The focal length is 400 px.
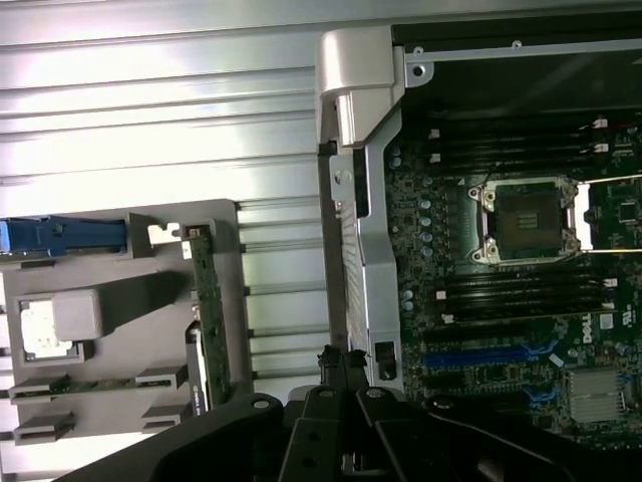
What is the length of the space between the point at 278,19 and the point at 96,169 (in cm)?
21.7

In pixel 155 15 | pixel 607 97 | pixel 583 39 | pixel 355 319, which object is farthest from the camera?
pixel 155 15

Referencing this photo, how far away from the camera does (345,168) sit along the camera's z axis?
0.212 meters

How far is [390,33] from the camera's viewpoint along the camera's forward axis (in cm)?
19.4

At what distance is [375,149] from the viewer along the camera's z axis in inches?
8.36

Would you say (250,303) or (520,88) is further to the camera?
(250,303)

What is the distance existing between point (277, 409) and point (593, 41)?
230 mm

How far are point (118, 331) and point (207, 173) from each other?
16.7 cm

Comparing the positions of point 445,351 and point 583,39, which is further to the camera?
point 445,351

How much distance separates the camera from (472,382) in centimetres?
35.1

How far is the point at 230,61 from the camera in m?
0.359

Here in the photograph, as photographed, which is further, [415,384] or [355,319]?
[415,384]

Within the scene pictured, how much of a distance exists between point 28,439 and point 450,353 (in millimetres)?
377

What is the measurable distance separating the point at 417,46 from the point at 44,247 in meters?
0.230

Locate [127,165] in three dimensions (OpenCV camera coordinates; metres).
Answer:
(-0.178, -0.075, 0.364)

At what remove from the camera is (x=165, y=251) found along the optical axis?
36.1 cm

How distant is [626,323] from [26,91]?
1.932ft

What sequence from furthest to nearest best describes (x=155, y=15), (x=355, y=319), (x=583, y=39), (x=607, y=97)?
(x=155, y=15), (x=607, y=97), (x=355, y=319), (x=583, y=39)

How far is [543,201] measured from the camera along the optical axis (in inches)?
13.57

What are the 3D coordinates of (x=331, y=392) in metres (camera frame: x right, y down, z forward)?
(0.003, 0.041, 0.111)

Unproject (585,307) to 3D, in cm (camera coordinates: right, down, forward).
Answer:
(23.2, 5.4, 34.1)

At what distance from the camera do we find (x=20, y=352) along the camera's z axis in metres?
0.349

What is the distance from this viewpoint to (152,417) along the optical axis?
0.341 m
